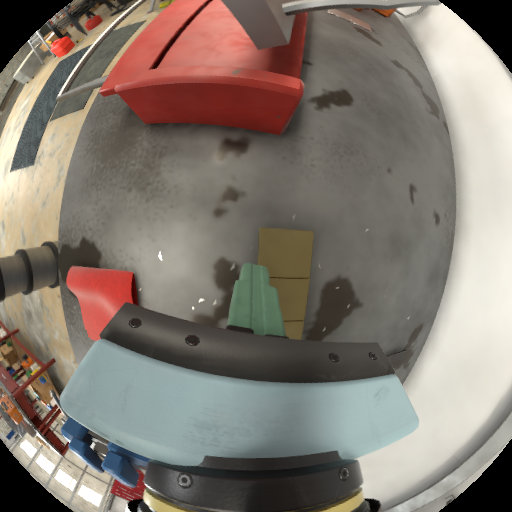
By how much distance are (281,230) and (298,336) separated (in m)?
0.132

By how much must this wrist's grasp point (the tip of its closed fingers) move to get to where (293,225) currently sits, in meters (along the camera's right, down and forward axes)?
(0.044, -0.050, 0.055)

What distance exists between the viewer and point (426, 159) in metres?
0.210

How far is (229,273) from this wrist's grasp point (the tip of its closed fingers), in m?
0.063

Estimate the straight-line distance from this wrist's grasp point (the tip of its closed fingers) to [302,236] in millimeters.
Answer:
81

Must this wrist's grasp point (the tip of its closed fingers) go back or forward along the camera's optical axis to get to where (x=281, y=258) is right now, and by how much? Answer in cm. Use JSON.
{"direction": "forward", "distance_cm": 5.1}

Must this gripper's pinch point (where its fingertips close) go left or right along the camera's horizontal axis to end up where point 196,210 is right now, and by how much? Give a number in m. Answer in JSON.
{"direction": "left", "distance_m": 0.063}

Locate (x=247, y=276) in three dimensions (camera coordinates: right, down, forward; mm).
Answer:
(-6, 14, 127)

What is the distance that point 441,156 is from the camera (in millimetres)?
212

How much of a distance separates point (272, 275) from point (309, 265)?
43mm

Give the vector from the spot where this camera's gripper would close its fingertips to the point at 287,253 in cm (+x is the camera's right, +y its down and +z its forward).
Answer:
(3.6, -1.8, 5.1)

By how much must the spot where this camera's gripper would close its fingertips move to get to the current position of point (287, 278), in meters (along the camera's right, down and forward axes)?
(0.037, 0.010, 0.055)

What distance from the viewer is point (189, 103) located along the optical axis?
0.135m

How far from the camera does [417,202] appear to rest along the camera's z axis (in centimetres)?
21.8

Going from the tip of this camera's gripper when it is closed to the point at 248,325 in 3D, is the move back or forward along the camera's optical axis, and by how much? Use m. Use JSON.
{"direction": "back", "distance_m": 0.068}

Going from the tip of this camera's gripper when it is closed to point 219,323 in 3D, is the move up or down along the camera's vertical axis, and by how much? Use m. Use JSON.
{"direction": "down", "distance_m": 0.066}

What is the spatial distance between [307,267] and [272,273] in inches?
1.59

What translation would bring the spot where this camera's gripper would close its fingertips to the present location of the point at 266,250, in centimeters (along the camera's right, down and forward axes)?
(1.3, -2.1, 4.8)

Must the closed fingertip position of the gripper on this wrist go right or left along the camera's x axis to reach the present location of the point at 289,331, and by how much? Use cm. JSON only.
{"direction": "right", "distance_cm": 4.3}

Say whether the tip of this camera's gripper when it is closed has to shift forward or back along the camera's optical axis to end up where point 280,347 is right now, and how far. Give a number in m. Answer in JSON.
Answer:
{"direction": "back", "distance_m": 0.092}
